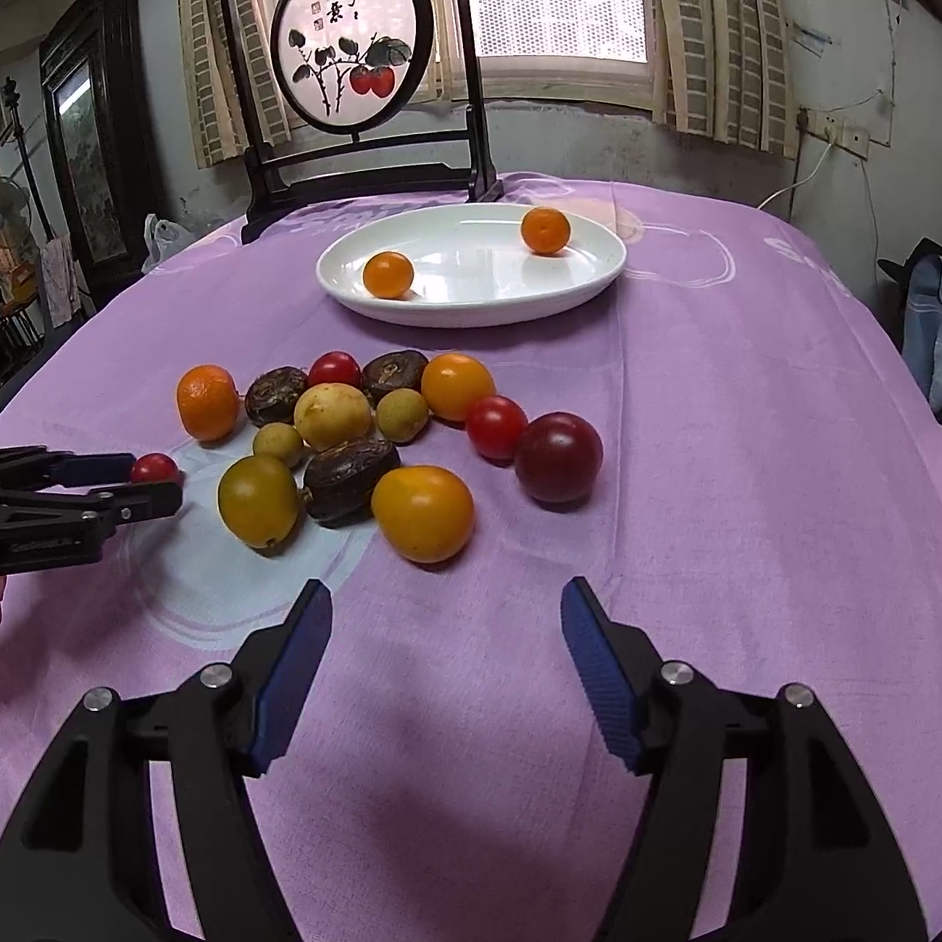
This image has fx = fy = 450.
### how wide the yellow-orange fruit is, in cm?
3.7 cm

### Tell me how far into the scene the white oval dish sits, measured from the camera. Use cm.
25.7 cm

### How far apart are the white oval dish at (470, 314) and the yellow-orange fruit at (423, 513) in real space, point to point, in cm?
14.7 cm

